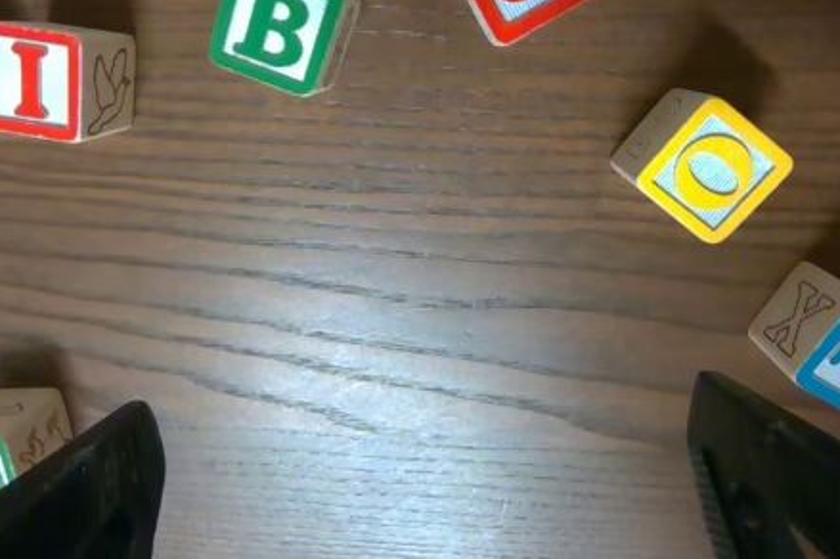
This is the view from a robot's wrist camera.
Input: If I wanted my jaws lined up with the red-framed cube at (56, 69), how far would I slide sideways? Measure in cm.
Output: Left 9.4 cm.
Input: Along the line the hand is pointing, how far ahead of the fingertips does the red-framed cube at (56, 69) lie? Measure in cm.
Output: 9.5 cm.
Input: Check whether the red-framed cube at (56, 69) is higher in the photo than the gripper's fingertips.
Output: Yes.
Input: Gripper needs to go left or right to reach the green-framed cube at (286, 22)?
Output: Left.
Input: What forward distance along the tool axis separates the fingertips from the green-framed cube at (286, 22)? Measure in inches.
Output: 3.6 in.
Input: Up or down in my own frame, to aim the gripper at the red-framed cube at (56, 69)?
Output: Up.
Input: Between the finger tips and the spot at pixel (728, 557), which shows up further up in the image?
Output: The finger tips.
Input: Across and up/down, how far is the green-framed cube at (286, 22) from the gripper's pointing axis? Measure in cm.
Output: Left 3.1 cm / up 4.9 cm.
